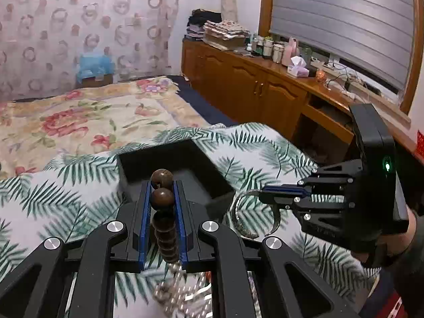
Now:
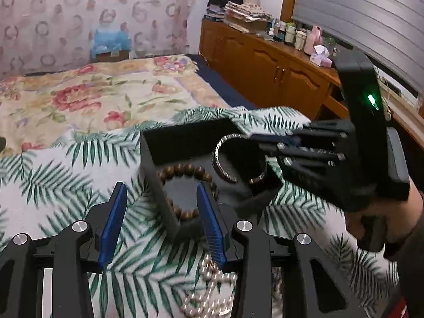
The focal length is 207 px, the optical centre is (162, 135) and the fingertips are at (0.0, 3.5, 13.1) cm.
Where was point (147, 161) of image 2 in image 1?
[123, 179]
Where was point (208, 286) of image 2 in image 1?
[175, 276]
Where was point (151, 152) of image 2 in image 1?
[125, 172]
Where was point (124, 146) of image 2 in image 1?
[105, 167]
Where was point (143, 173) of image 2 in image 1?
[121, 188]
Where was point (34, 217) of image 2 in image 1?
[34, 227]
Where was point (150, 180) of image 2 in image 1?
[127, 194]
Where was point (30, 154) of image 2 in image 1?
[27, 176]
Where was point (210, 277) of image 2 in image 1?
[176, 269]
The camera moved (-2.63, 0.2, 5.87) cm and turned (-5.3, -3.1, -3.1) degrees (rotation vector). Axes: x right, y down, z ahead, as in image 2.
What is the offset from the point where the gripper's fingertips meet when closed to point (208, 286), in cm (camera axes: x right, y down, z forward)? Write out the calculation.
In image 1: (175, 276)
Lens distortion: too large to triangulate
Depth ≈ 16.0 cm
Right of the camera ≈ 4.6 cm
Down from the camera ≈ 14.8 cm
From the fingertips = (right, down, depth) − fingertips = (4.6, 14.8, 16.0) − (0.0, 3.5, 13.1) = (4.6, 11.3, 2.9) cm
Between the fingers? no
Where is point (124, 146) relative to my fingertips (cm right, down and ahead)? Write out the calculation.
In image 1: (105, 167)
Lens distortion: small
With the camera's turn undone = (105, 167) rotated by (5.3, 3.1, 3.1) degrees = (116, 145)
Parallax in x = 116 − 124 = -8 px, too small to triangulate
Depth ≈ 30.5 cm
Right of the camera ≈ -5.8 cm
Down from the camera ≈ 1.6 cm
From the fingertips = (right, down, depth) − fingertips = (-5.8, 1.6, 30.5) − (0.0, 3.5, 13.1) = (-5.8, -1.9, 17.4) cm
Between the fingers? no
